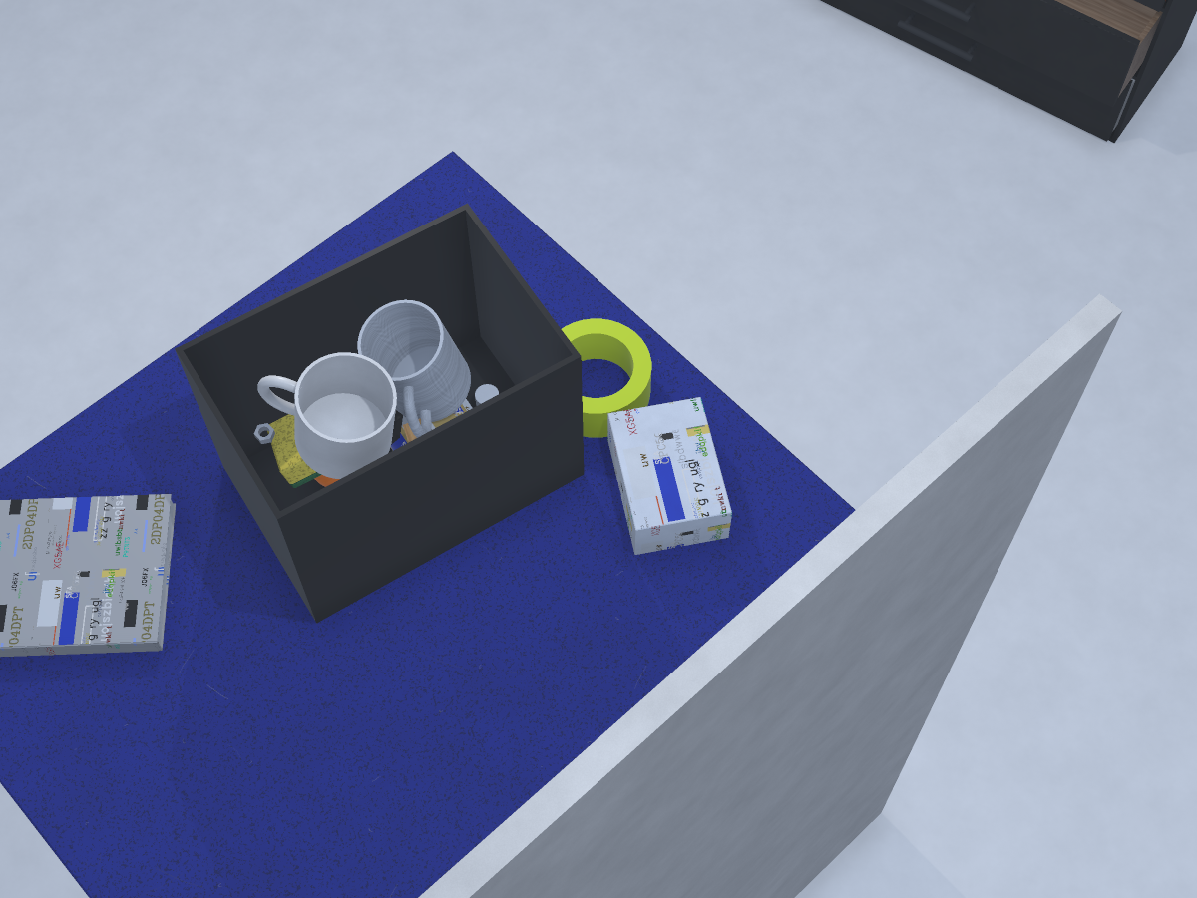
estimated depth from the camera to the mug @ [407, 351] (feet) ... 5.3
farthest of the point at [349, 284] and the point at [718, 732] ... point at [349, 284]
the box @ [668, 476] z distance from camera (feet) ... 5.3
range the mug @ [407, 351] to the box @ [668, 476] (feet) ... 0.9
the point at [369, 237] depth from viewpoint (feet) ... 6.0
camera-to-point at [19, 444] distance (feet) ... 8.1
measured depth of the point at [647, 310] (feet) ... 8.4
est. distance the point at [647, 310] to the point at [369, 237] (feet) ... 2.7
